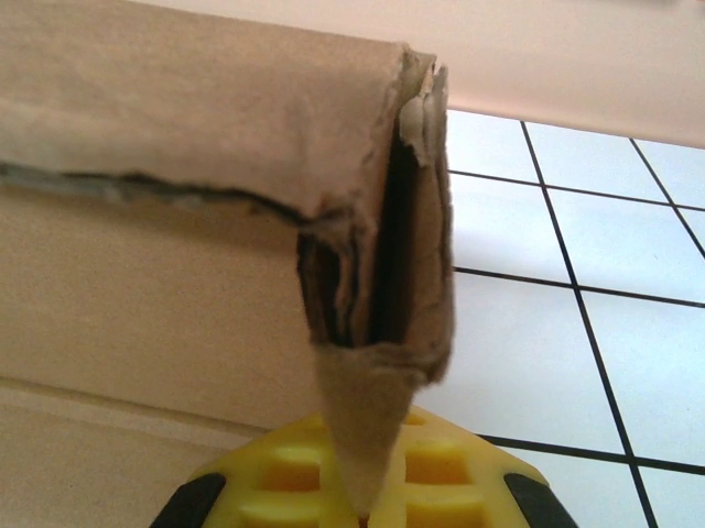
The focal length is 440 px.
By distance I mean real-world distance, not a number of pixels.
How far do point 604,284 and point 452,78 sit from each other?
0.795 feet

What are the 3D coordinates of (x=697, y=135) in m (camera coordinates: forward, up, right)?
(0.414, 0.128, 0.332)

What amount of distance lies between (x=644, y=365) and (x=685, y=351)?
0.030 meters

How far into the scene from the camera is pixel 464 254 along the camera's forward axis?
264 millimetres

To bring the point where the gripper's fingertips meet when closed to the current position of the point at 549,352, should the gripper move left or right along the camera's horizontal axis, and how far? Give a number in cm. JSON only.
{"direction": "right", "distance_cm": 9.9}

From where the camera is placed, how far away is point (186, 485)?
0.203 feet

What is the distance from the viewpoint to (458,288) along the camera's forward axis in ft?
0.805

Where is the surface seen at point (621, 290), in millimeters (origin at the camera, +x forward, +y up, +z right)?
(257, -13, 160)

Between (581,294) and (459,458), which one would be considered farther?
(581,294)

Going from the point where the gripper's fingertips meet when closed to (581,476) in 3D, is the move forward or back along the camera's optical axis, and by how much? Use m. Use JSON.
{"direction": "forward", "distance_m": 0.087}

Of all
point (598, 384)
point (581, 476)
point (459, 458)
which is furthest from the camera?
point (598, 384)

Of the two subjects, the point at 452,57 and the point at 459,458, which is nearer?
the point at 459,458

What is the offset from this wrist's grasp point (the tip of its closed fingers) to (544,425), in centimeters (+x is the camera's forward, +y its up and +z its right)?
(10.1, -3.6, 8.4)

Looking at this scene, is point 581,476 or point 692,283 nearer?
point 581,476

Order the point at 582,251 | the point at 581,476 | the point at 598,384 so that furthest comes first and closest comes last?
the point at 582,251
the point at 598,384
the point at 581,476

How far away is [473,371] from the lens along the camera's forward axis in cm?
21.0

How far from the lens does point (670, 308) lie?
25.1 cm

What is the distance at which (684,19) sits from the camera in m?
0.355

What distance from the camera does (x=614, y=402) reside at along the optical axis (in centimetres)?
20.6

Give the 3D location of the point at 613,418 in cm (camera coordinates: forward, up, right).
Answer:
(20.0, -7.0, 12.1)

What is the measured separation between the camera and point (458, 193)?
305 millimetres

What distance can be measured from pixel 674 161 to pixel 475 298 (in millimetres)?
266

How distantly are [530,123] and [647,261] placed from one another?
0.551 feet

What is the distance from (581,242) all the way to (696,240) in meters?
0.089

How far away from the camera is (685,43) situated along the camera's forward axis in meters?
0.367

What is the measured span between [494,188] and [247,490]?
11.54 inches

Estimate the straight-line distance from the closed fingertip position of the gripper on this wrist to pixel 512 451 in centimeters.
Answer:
12.2
